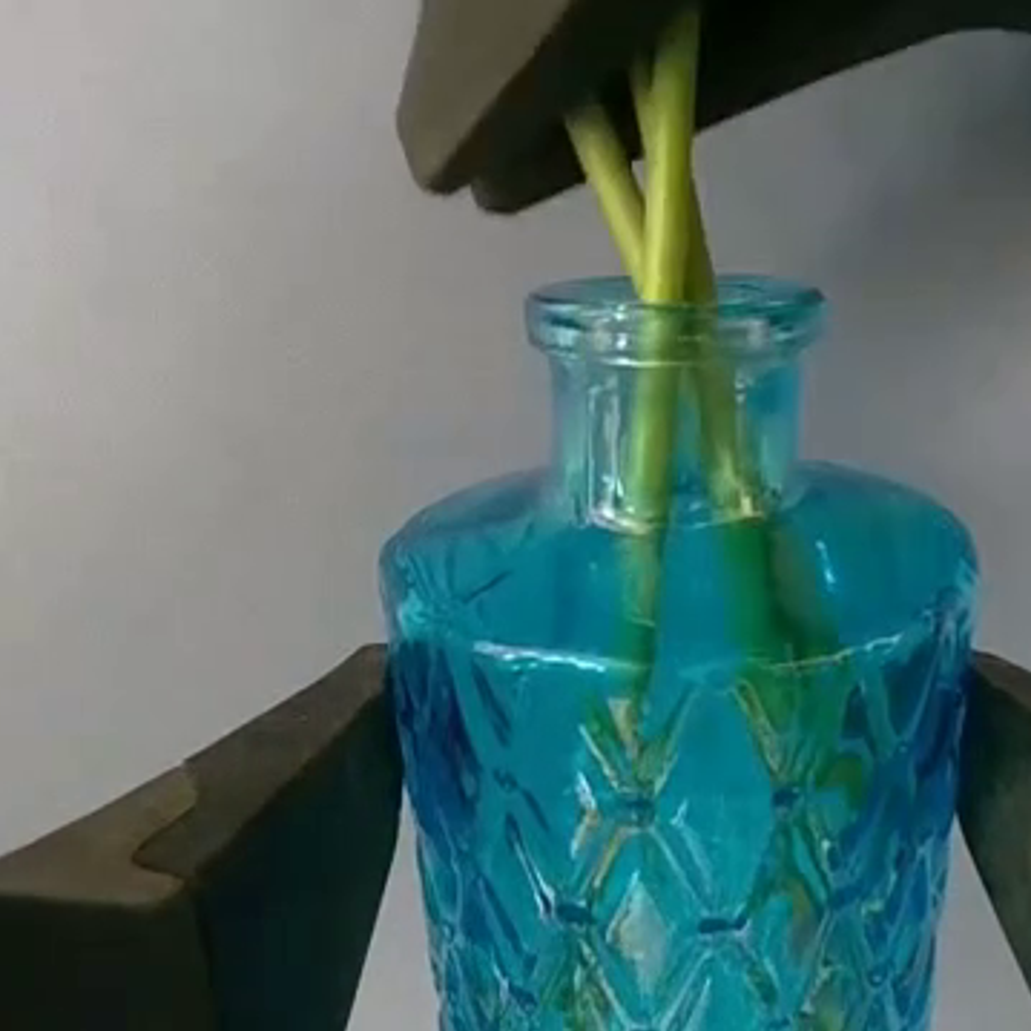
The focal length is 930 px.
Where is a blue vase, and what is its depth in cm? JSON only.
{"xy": [679, 627], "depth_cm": 8.1}
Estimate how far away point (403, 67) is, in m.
0.140
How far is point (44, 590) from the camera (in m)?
0.154
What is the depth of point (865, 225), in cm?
14.6
